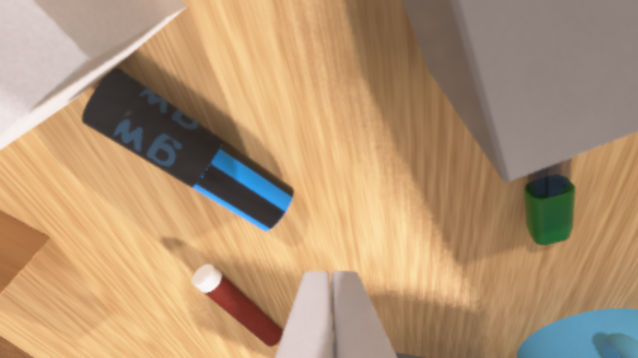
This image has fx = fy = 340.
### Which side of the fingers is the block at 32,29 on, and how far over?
left 5 centimeters

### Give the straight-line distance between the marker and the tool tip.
10 centimeters

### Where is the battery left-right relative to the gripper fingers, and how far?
left 5 centimeters

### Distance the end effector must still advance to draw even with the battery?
4 centimeters

